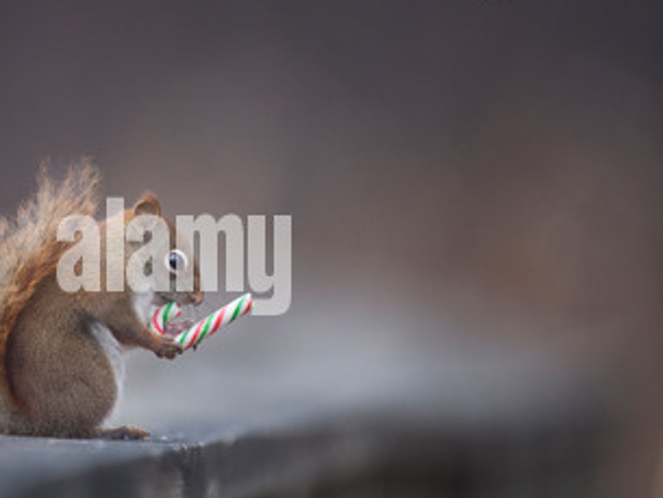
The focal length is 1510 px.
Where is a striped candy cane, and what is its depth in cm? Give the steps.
Position in the image: (216, 322)
Edge pixels: (179, 344), (251, 299)
Size in pixels = sqrt((251 - 179)**2 + (344 - 299)**2) = 85 px
True size ~ 4.2 cm
Depth = focal length * true size / size in pixels = 1510 * 4.2 / 85 = 74.6 cm
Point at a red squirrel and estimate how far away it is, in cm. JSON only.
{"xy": [46, 322], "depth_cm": 73.2}
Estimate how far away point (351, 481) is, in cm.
93.0
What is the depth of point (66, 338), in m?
0.731
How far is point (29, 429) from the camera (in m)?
0.747
